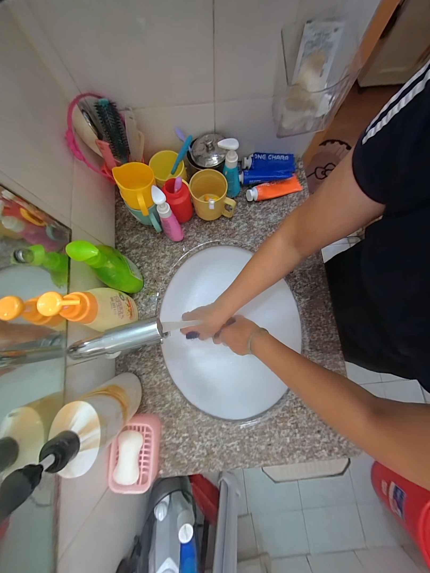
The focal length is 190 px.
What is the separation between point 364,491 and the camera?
3.704 ft

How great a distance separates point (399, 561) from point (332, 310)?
62.02 inches

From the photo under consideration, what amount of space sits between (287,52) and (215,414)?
724 mm

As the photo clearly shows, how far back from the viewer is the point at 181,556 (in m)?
0.433

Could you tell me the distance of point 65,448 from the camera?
0.232 m

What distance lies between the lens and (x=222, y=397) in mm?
500

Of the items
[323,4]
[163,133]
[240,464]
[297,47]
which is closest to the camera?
[323,4]

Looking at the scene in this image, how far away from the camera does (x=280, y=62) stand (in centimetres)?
34.4

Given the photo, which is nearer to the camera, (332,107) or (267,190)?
(332,107)

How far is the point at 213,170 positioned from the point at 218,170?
0.011m

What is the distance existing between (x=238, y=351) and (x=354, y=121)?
191.4 cm

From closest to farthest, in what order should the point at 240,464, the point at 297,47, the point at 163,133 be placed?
the point at 297,47 < the point at 240,464 < the point at 163,133

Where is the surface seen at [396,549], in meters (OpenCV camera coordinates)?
(0.961, 1.393, 1.033)

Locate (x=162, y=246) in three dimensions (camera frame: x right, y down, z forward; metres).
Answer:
(-0.135, -0.104, 0.504)

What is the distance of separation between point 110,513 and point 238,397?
0.457 m

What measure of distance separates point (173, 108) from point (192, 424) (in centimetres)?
67.7

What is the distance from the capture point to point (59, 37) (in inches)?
11.69

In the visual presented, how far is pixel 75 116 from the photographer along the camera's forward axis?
36.4 cm

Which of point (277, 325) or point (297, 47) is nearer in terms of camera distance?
point (297, 47)

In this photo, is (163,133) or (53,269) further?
(163,133)

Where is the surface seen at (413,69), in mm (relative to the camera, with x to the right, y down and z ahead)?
(1508, -1649, 1481)

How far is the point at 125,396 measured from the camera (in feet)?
1.159

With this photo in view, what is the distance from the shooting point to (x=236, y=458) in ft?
1.372
